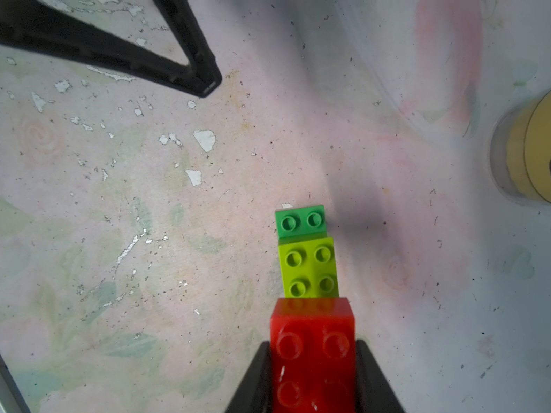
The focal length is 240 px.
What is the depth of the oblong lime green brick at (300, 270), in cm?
11.6
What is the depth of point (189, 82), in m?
0.11
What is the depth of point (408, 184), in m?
0.26
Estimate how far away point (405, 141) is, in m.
0.26
